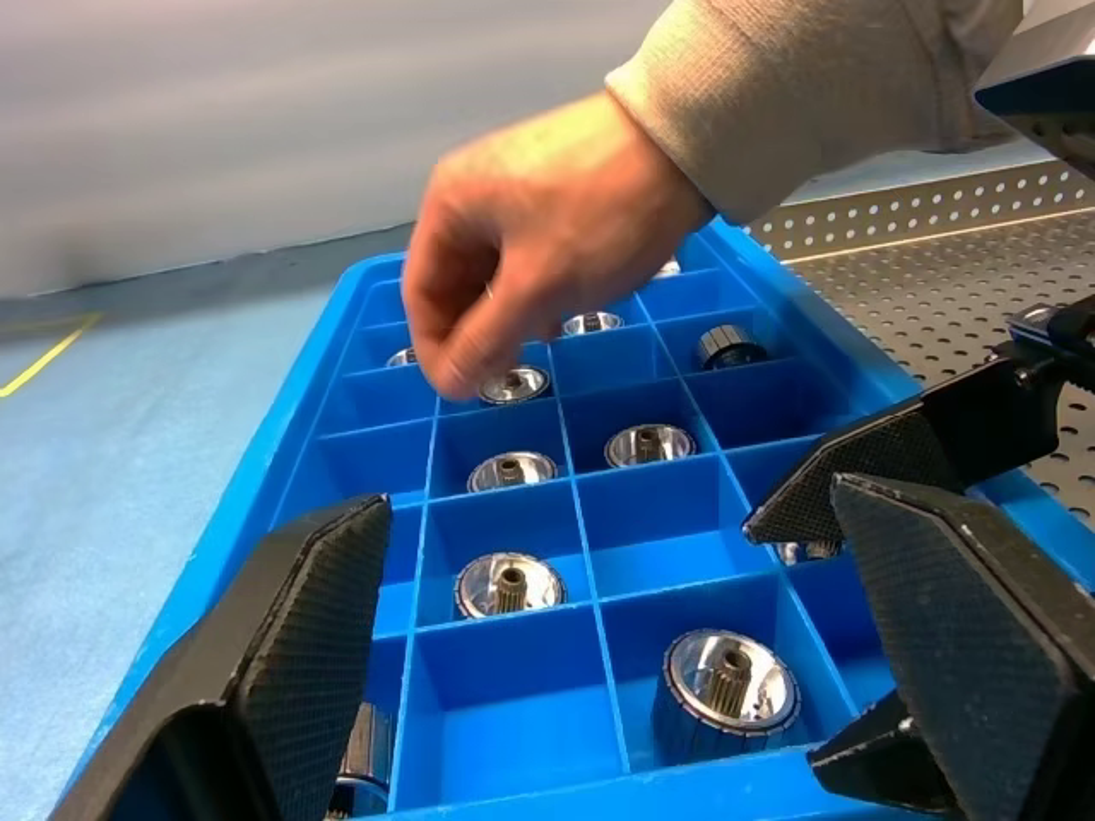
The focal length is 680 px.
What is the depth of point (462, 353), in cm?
22.4
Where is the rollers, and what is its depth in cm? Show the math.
Position in the image: (722, 676)
Opposite edges: (656, 696), (799, 696)
Span in the image = 799 − 656 = 143 px
Real span ≈ 3.5 cm
Depth = focal length × real span / span in the image = 680 × 3.5 / 143 = 16.6 cm
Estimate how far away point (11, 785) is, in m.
0.200
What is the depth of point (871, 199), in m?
0.467
